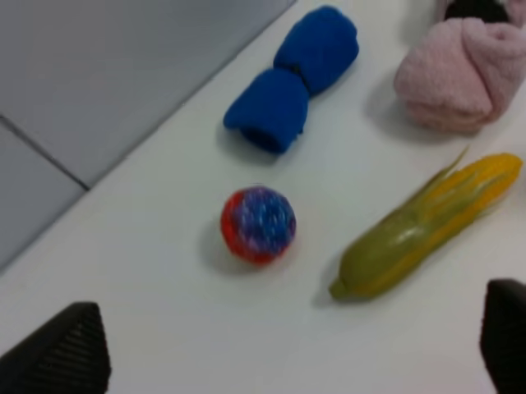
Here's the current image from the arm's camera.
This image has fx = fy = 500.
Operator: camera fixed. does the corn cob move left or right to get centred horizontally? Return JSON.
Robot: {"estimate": "left"}
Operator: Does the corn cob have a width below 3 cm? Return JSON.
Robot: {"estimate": false}
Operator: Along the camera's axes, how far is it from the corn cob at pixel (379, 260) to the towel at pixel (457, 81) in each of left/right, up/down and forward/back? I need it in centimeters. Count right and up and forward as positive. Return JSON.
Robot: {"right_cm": 7.2, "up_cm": 14.8, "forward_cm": 2.8}
